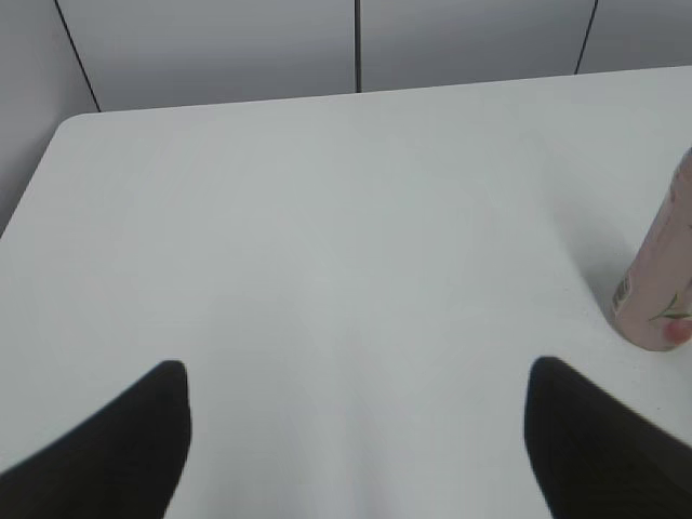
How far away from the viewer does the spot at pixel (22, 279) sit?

45.8 cm

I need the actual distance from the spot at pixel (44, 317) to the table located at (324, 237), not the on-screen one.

23.6 cm

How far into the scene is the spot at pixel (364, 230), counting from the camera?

48.6 cm

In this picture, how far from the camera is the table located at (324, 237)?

48.1 cm

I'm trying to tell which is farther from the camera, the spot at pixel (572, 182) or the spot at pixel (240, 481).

The spot at pixel (572, 182)

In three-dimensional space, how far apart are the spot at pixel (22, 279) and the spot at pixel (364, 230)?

29.8 cm

